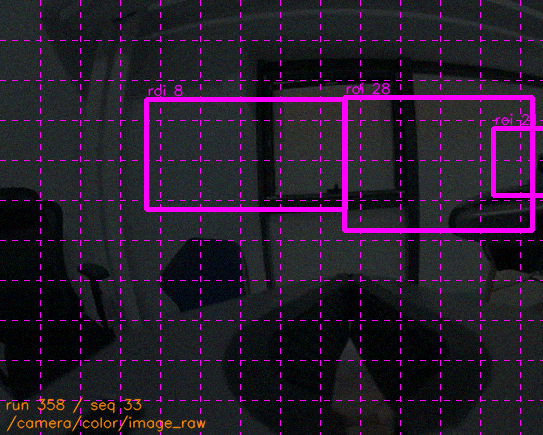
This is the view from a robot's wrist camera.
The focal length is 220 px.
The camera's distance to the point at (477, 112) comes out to 92.4 cm.
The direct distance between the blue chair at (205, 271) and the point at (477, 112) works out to 186.3 cm.
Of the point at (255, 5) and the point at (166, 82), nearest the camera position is the point at (255, 5).
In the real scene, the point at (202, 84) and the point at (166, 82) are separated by 25.0 cm, point to point.
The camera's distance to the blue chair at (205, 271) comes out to 100.4 cm.
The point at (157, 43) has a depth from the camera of 108.8 cm.
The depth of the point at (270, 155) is 132.3 cm.
